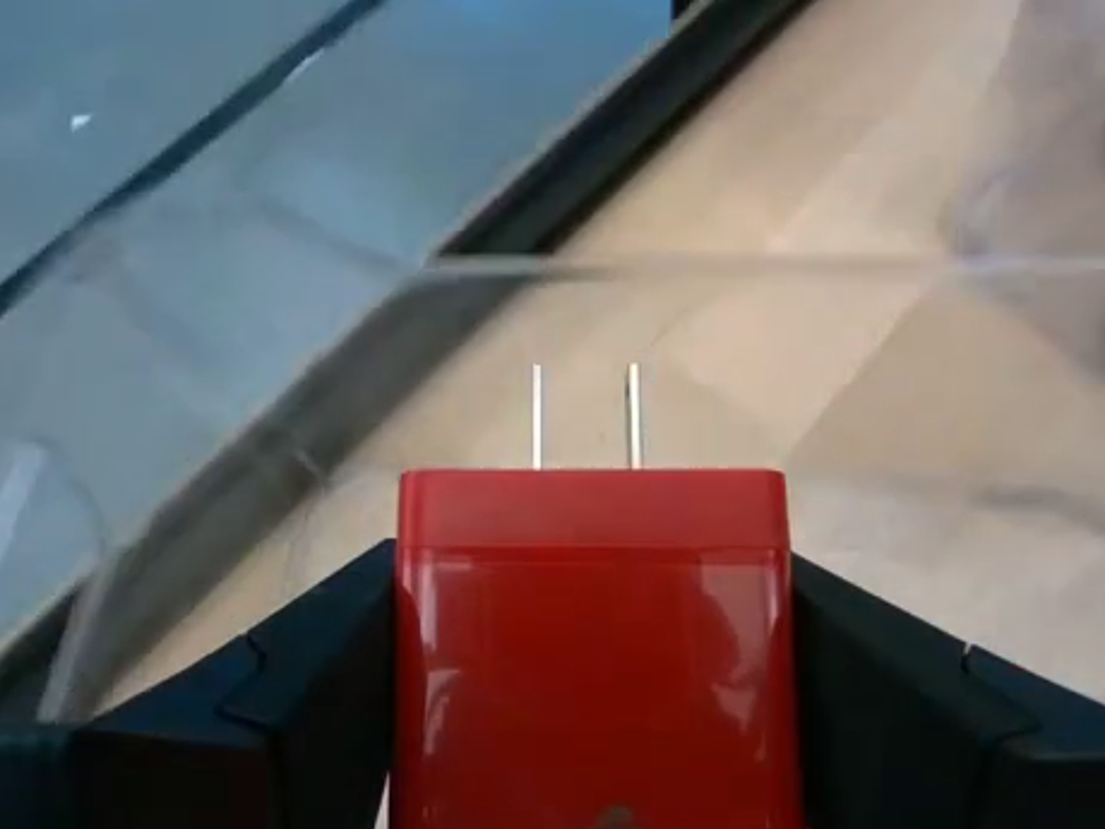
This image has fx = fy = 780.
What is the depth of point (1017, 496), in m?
0.201
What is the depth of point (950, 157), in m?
0.251
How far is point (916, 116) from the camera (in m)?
0.259
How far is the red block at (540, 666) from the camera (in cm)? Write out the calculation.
True size ≈ 4.3 cm
Edges: (395, 666), (793, 666)
Size in pixels = 793 − 395 = 398 px
Depth = focal length × true size ÷ size in pixels = 780 × 4.3 ÷ 398 = 8.4 cm
